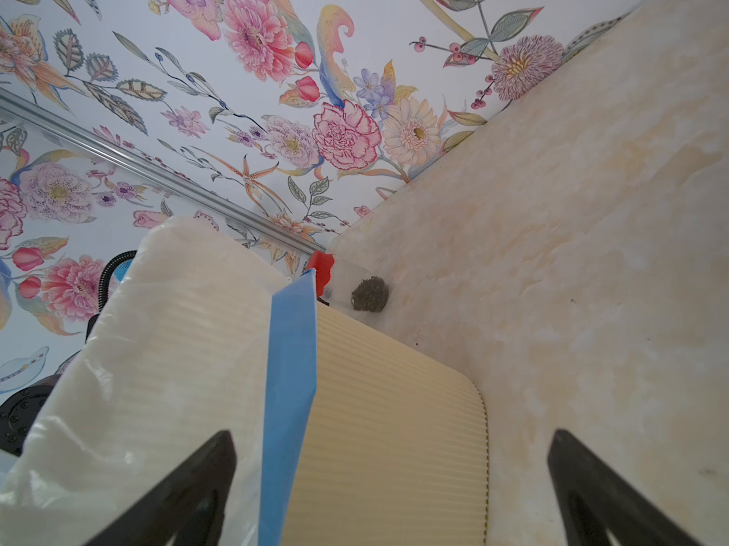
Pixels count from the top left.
[request] how far forward along the tool axis is the cream ribbed bin @ x=390, y=419 relative to the finger tips
Give it in cm. No need to be exact.
[reply] Approx. 11 cm.
